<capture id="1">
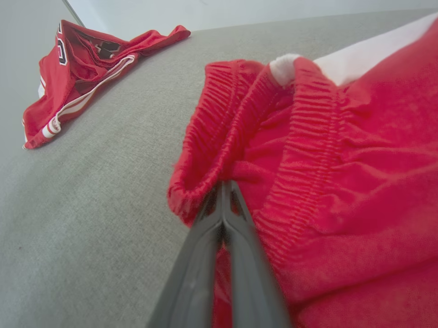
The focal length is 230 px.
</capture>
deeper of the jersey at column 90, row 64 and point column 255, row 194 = jersey at column 90, row 64
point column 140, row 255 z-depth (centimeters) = 12
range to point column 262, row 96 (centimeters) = 11
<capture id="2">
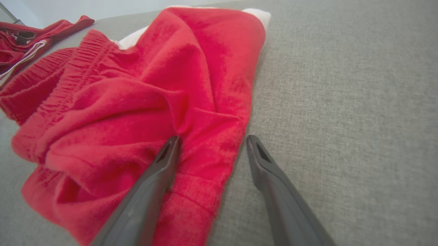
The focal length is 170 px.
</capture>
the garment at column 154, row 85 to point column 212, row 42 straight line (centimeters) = 4
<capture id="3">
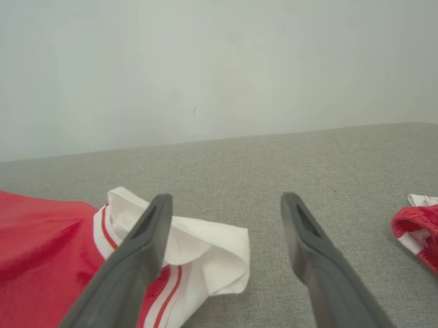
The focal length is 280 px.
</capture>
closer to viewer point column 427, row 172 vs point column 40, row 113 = point column 427, row 172
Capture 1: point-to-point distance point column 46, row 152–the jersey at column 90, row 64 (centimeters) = 13
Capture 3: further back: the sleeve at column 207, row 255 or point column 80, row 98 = point column 80, row 98
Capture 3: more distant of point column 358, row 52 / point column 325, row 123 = point column 325, row 123
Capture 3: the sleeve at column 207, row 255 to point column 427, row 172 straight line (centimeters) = 28
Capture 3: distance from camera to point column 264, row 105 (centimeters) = 55
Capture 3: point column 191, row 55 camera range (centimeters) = 51
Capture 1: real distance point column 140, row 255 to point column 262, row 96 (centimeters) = 11
